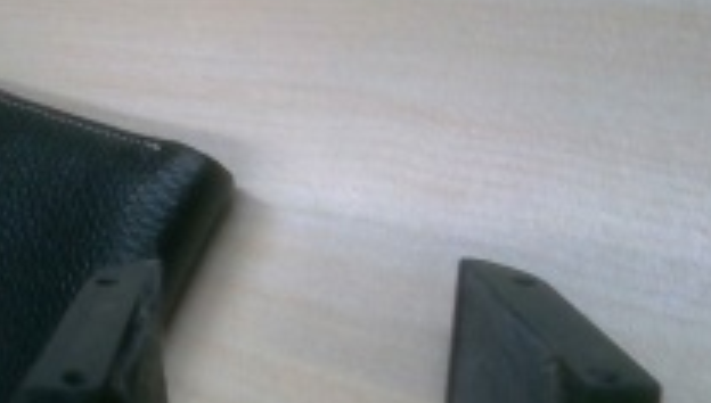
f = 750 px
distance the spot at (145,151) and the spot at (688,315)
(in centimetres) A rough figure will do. 10 cm
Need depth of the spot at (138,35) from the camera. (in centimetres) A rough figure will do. 17 cm
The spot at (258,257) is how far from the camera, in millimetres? 138 mm
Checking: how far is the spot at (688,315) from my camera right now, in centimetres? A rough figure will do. 11 cm
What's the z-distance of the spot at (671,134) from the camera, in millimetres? 121 mm
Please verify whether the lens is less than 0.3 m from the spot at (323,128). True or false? True
